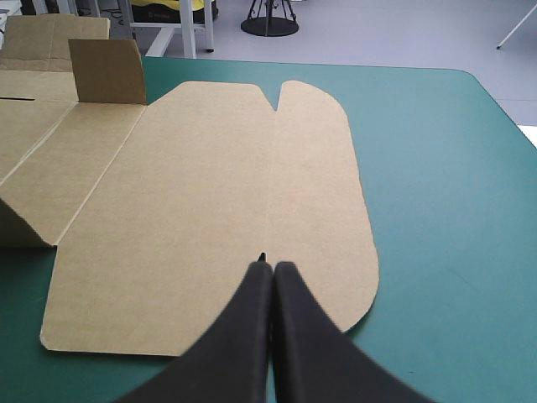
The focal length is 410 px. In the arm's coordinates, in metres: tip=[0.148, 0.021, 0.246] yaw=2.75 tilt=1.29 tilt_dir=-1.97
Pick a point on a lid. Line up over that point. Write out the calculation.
Lid: pixel (235, 194)
Spot straight below the gripper: below the picture
Gap right in the picture: about -0.030 m
Gap up in the picture: about 0.250 m
Picture right, in the arm's axes = (cos(yaw), sin(yaw)) = (cos(2.75), sin(2.75)) = (-0.924, 0.382)
Picture up, in the arm's axes = (-sin(yaw), cos(yaw)) = (-0.382, -0.924)
Move = gap right * picture right + gap up * picture up = -0.030 * (-0.924, 0.382) + 0.250 * (-0.382, -0.924) = (-0.068, -0.242) m
Target = tip + move = (0.148, 0.021) + (-0.068, -0.242) = (0.080, -0.221) m
Length of the move = sqrt((-0.068)^2 + (-0.242)^2) = 0.251 m
Lined up before moving (within 0.02 m)? 0.251 >= 0.02, so no
